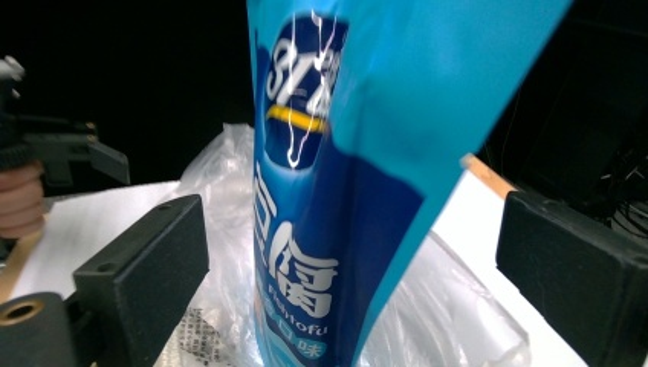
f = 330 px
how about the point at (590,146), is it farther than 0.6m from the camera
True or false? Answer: true
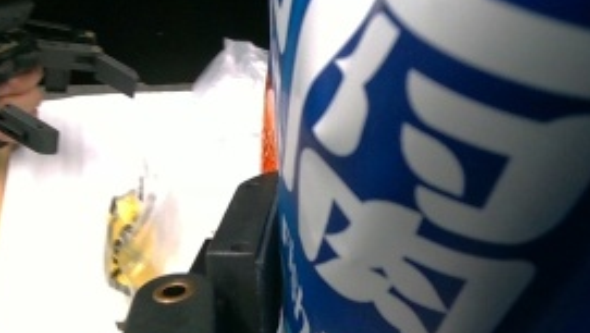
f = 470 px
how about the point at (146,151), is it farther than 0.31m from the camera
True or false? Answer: true
